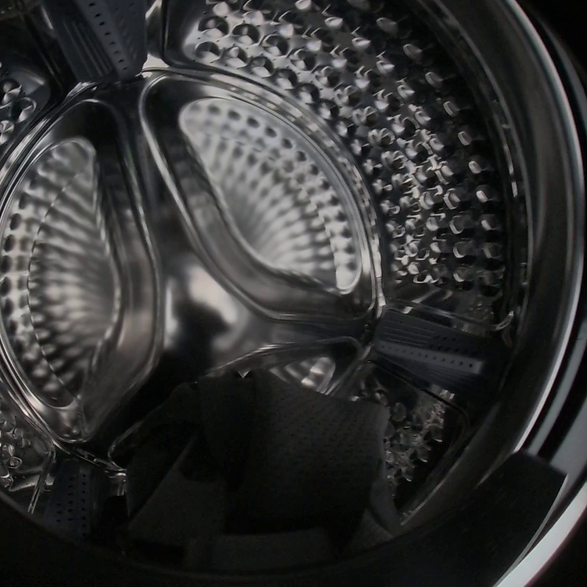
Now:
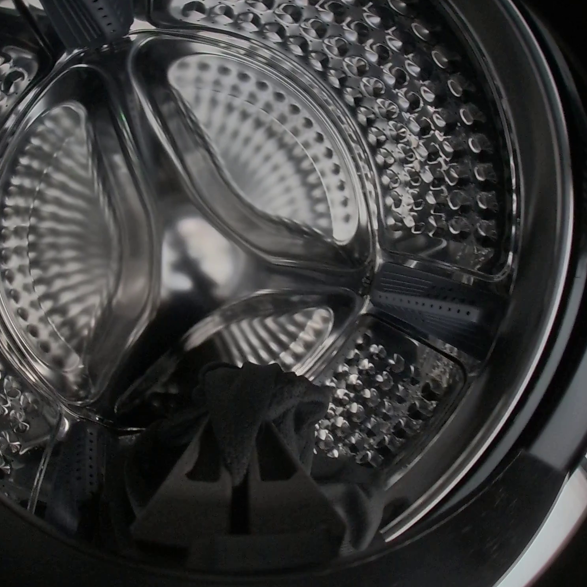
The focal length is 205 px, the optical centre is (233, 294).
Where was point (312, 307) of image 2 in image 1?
[314, 356]
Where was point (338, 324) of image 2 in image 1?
[339, 371]
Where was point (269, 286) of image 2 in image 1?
[271, 338]
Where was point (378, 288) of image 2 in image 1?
[381, 337]
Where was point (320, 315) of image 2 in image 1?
[322, 362]
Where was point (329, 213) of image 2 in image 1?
[333, 259]
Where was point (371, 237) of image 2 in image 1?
[374, 285]
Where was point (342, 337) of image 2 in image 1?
[343, 384]
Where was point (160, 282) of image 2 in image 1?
[159, 329]
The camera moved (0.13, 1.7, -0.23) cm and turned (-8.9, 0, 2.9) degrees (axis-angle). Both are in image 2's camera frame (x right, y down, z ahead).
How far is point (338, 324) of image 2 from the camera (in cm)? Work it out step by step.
Match in image 1: (339, 371)
Lens distortion: too large to triangulate
Depth by eye ~ 29.6 cm
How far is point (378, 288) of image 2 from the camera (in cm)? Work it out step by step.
Match in image 1: (381, 337)
Lens distortion: too large to triangulate
Depth by eye ~ 24.4 cm
